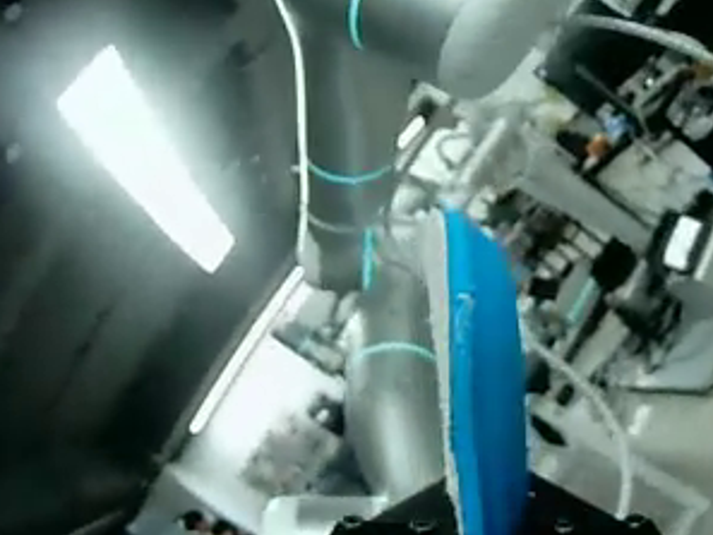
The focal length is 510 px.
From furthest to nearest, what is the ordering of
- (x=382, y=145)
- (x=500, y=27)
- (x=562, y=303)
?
(x=562, y=303), (x=382, y=145), (x=500, y=27)

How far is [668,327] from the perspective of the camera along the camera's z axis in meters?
1.847

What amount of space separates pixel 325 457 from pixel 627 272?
14.110 feet

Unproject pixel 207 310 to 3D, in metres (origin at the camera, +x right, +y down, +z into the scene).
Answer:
(-1.742, 0.468, 5.699)

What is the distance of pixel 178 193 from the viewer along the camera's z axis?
2.765 metres

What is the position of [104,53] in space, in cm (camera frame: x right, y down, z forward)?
(-101.0, -79.2, 164.6)

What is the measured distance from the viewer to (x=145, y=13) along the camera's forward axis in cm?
232.5

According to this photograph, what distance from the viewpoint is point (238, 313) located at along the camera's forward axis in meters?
6.291

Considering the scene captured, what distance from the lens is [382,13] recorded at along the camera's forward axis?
0.275 meters

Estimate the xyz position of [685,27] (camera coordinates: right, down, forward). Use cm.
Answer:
(218.3, -177.7, 274.3)

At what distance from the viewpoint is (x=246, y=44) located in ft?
10.237

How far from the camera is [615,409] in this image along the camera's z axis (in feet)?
6.603

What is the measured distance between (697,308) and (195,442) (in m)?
5.462

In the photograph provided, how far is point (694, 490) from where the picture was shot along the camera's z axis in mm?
1199

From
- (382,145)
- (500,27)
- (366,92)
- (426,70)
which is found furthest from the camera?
(382,145)

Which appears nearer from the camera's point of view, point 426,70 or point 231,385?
point 426,70

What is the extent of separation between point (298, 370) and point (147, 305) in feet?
6.545

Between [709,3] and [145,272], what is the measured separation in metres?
4.896

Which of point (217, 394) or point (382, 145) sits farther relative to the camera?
point (217, 394)

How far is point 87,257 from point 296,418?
10.342 ft

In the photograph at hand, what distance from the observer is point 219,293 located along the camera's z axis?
567.6 centimetres

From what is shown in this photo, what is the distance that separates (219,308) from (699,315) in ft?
17.021

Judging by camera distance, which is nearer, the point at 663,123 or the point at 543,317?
the point at 663,123
